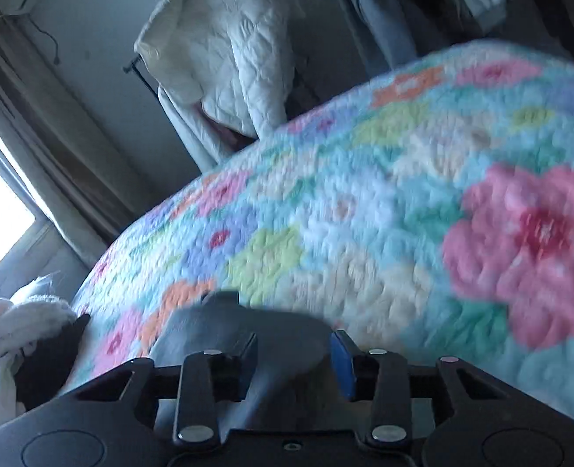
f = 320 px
Depth estimate for the spot near (x=225, y=62), please. Roughly is fine.

1.0 m

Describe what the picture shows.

A gripper with dark fingers is over a bed with a colorful floral cover, with a crumpled grey cloth near the fingers and a white quilted item hanging in the background.

How far away does pixel (x=79, y=239) sit from the point where this was shot? Roughly is fine.

1.2 m

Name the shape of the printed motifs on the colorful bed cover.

Flower-shaped

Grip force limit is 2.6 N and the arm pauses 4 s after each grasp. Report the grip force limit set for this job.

The grip force limit is 2.6 N.

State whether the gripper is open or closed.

The gripper is open.

